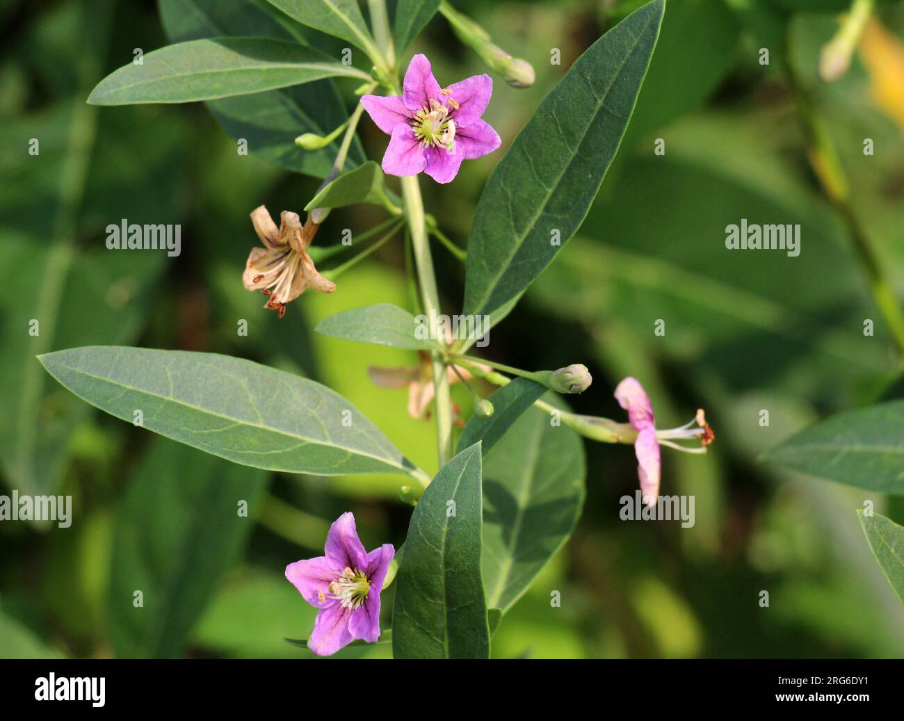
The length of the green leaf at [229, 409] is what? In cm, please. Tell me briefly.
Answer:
Looks like 3.9cm.
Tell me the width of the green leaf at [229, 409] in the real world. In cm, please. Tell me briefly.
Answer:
About 1.0cm across.
